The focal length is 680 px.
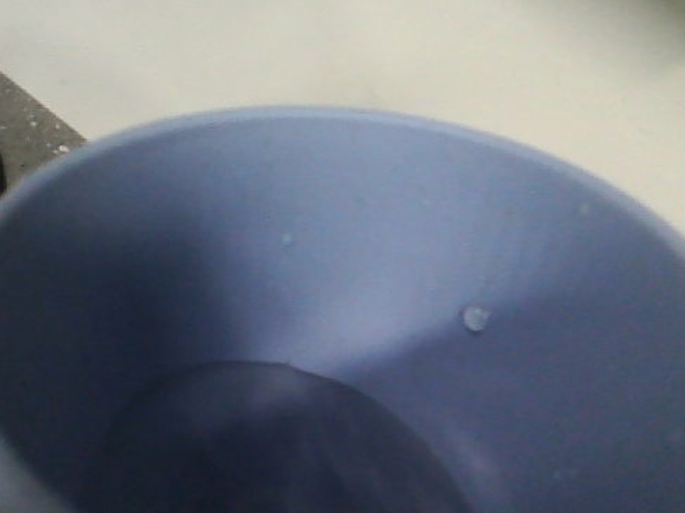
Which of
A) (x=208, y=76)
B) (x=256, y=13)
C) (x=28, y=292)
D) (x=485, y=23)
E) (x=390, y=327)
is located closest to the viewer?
(x=28, y=292)

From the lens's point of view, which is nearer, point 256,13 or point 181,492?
point 181,492

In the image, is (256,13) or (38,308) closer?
(38,308)

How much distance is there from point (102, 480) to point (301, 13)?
0.318m

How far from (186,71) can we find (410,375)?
332 mm

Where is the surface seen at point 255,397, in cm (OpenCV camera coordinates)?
(-1.5, 2.4, 11.7)

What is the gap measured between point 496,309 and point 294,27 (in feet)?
0.983

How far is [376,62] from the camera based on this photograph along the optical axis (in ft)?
1.177

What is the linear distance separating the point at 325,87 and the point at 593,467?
12.53 inches

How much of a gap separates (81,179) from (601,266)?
0.069 m

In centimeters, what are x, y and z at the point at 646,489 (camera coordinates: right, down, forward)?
(3.2, 2.5, 7.3)

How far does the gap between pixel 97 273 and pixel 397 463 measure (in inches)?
2.31

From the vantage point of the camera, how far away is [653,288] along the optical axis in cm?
8.3

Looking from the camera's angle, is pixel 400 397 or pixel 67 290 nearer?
pixel 67 290

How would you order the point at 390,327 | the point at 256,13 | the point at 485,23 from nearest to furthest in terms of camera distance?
the point at 390,327, the point at 485,23, the point at 256,13

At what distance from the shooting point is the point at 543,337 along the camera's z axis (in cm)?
9.5

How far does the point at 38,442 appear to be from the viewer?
8.2 cm

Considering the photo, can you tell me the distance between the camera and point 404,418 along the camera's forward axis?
116 mm

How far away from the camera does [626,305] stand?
0.280 feet

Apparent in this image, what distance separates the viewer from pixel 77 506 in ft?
0.255

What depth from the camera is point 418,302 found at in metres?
0.109

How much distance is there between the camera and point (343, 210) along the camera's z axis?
4.19 inches

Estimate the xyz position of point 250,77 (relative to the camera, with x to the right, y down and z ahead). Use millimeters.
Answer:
(-52, -102, 389)
